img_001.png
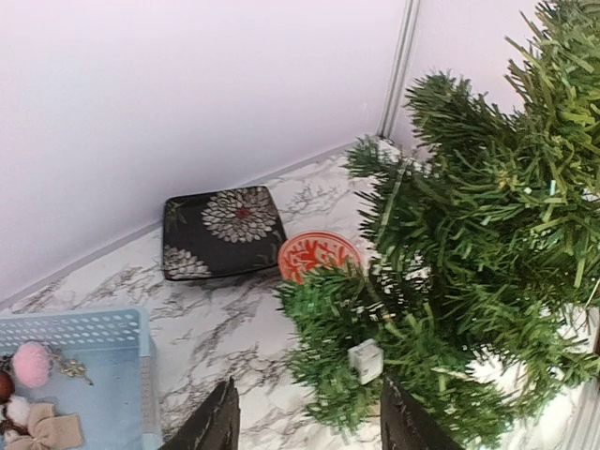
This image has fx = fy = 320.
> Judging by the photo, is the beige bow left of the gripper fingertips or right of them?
Left.
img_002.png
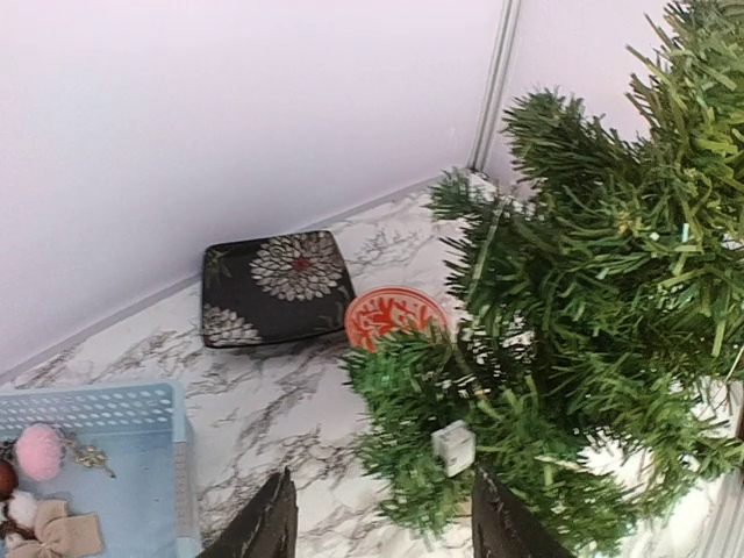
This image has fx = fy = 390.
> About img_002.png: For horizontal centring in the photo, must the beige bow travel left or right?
Right.
